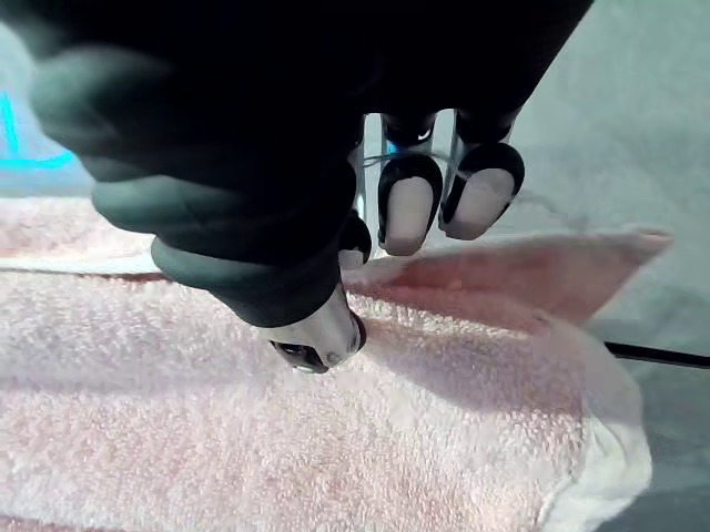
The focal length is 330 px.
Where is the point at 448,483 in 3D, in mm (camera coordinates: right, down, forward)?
(43, 86, 141)

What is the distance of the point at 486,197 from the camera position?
100 mm

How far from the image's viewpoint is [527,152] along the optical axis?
0.426 ft

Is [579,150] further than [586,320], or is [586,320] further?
[586,320]

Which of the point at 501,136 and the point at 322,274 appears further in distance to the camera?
the point at 501,136

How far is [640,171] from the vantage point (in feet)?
0.442

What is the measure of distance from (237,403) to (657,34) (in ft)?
0.716

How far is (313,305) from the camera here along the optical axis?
7.3 centimetres

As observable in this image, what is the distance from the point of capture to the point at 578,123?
12.6cm

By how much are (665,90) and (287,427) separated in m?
0.203

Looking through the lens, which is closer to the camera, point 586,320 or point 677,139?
point 677,139

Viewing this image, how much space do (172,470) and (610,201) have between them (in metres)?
0.220

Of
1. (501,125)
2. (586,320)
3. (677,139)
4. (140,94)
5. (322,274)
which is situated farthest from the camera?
(586,320)

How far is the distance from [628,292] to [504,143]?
11.6 cm

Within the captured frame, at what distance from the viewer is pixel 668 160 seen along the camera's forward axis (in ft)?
0.438

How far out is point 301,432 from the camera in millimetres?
150

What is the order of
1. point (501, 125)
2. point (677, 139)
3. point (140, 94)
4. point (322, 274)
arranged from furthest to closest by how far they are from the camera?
1. point (677, 139)
2. point (501, 125)
3. point (322, 274)
4. point (140, 94)

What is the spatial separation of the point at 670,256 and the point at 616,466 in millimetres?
97

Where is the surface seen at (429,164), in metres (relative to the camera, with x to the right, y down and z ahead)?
(0.024, -0.033, 0.096)

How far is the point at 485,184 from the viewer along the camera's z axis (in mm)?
97

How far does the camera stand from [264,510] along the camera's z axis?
0.145 m

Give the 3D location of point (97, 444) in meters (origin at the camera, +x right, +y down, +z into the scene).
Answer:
(-0.111, 0.074, 0.149)

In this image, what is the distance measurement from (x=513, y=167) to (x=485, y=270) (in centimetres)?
6.7
